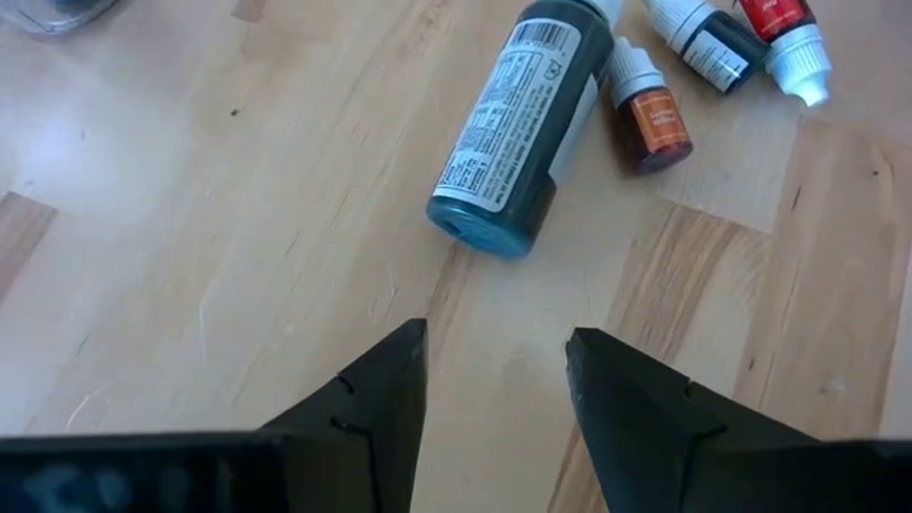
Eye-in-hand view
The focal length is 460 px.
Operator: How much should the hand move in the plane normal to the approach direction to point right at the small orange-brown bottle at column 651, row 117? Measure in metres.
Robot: 0.056 m right / 0.049 m up
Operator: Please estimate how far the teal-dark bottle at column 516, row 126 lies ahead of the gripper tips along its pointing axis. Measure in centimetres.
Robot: 5.1 cm
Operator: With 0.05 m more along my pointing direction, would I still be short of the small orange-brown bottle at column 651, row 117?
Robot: yes
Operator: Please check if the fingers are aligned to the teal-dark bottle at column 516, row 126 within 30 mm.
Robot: no
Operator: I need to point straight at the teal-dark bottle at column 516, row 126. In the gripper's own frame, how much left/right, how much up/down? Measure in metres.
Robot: 0.007 m right / 0.047 m up
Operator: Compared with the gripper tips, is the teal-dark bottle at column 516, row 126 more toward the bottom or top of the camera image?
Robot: top
